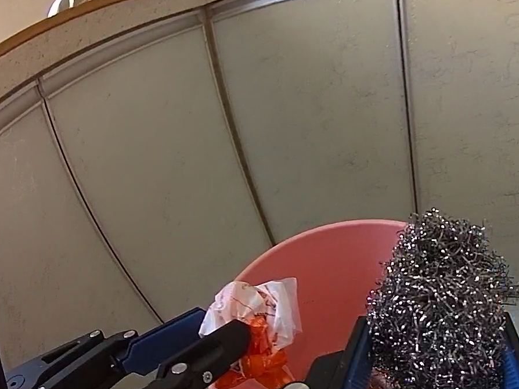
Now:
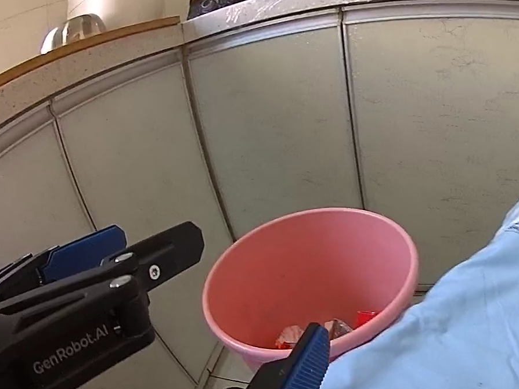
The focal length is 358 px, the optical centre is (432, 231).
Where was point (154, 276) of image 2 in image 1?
on the gripper
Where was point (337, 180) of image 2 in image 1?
[385, 164]
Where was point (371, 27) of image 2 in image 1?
out of view
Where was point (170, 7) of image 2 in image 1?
out of view
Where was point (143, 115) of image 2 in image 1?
[155, 87]
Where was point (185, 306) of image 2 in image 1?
[205, 300]
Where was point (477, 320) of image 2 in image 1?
out of view
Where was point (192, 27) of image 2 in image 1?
out of view
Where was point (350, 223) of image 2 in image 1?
hidden
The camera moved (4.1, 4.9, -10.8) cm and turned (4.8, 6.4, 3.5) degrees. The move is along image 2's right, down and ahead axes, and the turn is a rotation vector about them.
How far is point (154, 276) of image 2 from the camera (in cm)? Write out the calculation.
Match in image 1: it moves with the camera, so can't triangulate
Depth by eye ≈ 10.4 cm
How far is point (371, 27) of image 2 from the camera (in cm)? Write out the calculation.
Match in image 1: out of view, so can't triangulate
Depth by eye ≈ 57.4 cm
